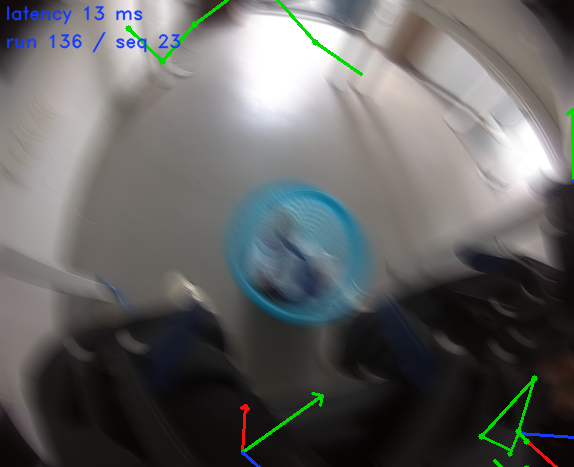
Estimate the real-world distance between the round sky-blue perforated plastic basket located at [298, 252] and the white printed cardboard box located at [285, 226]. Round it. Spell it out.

six centimetres

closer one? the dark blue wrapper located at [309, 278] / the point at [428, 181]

the dark blue wrapper located at [309, 278]

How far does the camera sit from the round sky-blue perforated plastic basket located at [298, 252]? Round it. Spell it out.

fifty centimetres

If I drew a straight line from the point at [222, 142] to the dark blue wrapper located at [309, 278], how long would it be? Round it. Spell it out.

sixty-one centimetres

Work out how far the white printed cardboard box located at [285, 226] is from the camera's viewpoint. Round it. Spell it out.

forty-eight centimetres

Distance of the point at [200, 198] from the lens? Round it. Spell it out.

sixty-six centimetres

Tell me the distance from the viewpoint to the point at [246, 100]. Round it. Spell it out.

eighty-six centimetres

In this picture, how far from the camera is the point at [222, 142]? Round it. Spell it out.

seventy-five centimetres

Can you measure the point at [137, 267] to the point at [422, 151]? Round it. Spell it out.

one hundred forty-four centimetres

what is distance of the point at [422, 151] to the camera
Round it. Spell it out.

one hundred three centimetres

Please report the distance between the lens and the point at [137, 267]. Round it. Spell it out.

fifty-four centimetres

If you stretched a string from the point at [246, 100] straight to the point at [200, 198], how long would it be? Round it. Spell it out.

fifty-five centimetres

